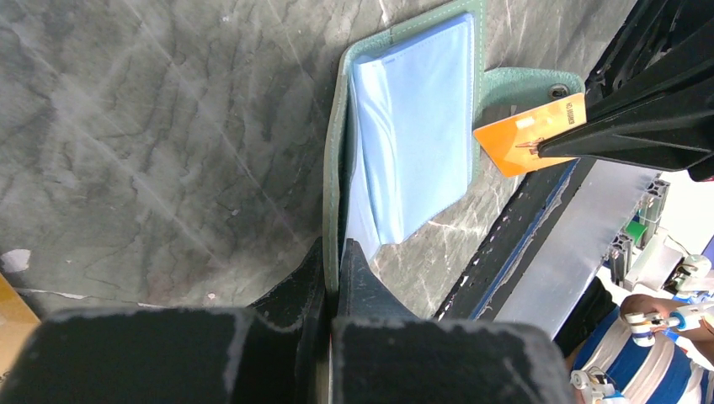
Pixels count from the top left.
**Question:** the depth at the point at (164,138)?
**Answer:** 10.7 cm.

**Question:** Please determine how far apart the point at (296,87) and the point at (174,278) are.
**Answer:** 8.0 cm.

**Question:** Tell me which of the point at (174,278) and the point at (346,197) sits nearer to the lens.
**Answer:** The point at (174,278).

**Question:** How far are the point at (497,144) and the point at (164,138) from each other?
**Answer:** 17.3 cm.

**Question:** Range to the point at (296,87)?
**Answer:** 12.7 cm.

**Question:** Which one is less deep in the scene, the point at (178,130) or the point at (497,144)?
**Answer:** The point at (178,130).

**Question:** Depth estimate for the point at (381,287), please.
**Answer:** 9.3 cm.

